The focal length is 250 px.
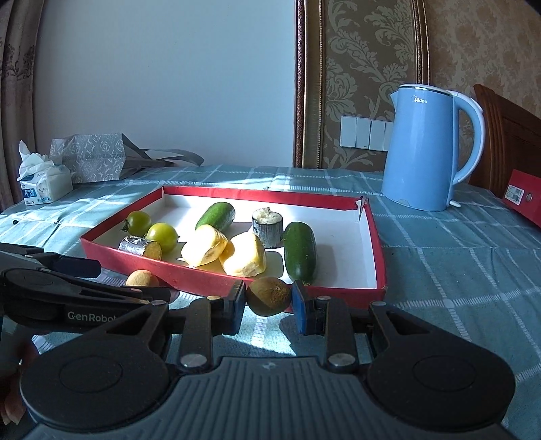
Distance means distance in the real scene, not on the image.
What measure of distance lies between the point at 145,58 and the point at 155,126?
0.864ft

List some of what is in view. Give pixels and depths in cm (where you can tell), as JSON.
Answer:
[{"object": "small brown kiwi-like fruit", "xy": [269, 295], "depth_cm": 13.7}, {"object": "tissue pack", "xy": [44, 186]}]

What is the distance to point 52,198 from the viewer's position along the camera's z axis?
431mm

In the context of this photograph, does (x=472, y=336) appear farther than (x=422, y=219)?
No

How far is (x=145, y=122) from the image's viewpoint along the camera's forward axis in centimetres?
75.3

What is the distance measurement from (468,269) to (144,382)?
0.33 metres

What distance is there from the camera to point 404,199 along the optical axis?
1.373 ft

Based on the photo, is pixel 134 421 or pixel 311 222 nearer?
pixel 134 421

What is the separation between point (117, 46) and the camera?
2.093 feet

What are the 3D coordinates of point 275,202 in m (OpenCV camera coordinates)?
(0.010, -0.033, 0.359)

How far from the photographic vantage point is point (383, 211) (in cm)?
39.4

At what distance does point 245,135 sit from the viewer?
733 mm

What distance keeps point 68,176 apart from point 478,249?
0.85 m

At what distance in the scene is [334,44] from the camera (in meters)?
0.55

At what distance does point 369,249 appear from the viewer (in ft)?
0.83

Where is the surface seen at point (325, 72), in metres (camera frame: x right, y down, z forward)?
(0.156, -0.419, 0.591)

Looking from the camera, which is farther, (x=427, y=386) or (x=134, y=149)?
(x=134, y=149)

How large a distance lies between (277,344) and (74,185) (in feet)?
2.23
